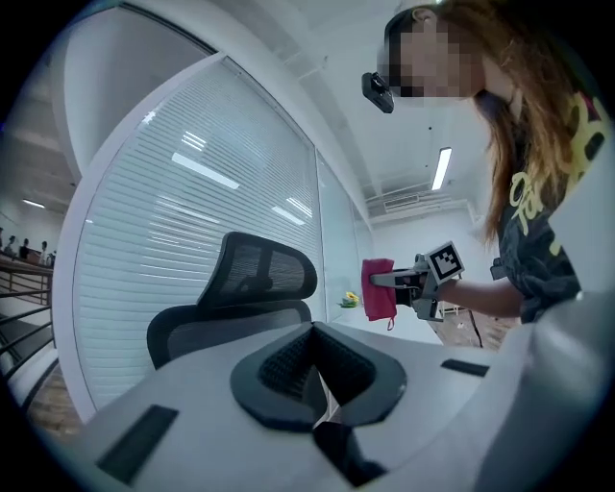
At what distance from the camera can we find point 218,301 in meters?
0.235

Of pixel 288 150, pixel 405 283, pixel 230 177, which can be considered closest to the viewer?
pixel 405 283

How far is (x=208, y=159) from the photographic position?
419 mm

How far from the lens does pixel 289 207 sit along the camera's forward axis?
807 mm

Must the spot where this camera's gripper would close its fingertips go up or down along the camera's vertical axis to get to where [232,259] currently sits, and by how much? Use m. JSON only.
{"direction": "up", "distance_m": 0.029}

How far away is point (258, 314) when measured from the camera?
0.398 m

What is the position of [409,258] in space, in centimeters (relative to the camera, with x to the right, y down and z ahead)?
(263.1, 28.9, 330.1)

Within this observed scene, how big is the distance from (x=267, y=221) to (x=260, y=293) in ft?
1.226

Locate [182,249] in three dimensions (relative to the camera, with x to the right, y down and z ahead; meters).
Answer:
(-0.347, 0.007, 0.325)

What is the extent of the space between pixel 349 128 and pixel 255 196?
7.718 feet

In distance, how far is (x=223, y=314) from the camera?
12.14 inches

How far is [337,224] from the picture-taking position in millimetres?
1403

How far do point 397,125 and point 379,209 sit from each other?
228.7 cm

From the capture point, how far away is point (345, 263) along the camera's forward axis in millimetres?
1393

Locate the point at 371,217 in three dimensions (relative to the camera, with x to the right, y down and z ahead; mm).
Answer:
(1766, -820, 3821)

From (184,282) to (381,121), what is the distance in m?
2.948

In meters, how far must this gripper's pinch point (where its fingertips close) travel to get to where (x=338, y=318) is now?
1.022

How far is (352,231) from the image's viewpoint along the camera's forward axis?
188.7 centimetres

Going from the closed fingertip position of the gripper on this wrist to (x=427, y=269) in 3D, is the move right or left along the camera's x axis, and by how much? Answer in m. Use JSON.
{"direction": "right", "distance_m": 0.223}

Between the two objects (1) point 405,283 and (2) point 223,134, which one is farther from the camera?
(2) point 223,134

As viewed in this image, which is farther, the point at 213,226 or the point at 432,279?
the point at 213,226

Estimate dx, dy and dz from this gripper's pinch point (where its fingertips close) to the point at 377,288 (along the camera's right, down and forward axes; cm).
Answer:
(14.9, 4.2, 19.4)

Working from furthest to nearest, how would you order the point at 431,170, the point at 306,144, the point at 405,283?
the point at 431,170
the point at 306,144
the point at 405,283

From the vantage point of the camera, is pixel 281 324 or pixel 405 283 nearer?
pixel 405 283

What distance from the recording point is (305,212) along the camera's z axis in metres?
0.935

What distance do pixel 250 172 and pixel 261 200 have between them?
0.142 meters

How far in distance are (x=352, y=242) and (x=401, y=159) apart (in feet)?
7.492
